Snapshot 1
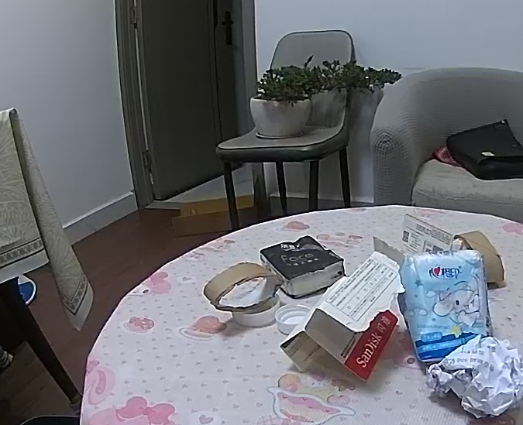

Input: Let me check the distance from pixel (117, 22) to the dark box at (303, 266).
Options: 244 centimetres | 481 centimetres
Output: 244 centimetres
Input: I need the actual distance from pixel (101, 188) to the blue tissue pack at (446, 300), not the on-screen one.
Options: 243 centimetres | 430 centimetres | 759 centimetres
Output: 243 centimetres
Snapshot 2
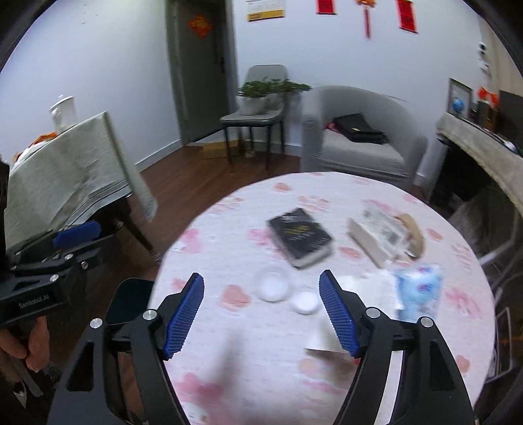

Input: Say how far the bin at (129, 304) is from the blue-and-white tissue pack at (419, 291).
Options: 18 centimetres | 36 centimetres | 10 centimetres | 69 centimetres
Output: 69 centimetres
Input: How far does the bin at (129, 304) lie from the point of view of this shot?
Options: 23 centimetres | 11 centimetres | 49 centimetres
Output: 49 centimetres
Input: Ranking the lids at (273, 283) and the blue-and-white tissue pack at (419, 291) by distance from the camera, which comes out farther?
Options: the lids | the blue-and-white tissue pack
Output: the lids
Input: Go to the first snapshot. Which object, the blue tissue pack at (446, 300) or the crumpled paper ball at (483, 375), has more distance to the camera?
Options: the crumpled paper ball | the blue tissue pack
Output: the blue tissue pack
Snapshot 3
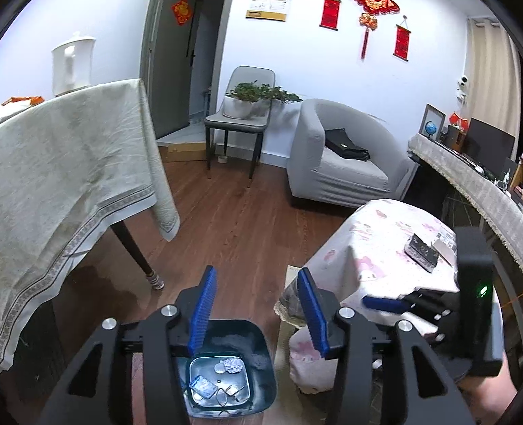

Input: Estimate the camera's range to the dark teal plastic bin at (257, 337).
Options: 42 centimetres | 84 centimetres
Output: 42 centimetres
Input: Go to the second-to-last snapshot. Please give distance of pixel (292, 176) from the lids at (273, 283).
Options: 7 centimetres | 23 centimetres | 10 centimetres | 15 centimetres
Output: 23 centimetres
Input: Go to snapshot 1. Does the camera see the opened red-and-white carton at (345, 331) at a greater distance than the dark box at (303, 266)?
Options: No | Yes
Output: No
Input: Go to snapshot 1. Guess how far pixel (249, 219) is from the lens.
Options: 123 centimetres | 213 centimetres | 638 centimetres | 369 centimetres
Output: 213 centimetres
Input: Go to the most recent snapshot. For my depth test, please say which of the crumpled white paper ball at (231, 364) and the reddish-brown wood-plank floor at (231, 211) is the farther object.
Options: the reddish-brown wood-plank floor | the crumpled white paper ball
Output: the reddish-brown wood-plank floor
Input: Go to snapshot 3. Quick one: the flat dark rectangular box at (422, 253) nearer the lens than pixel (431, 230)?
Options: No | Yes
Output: Yes
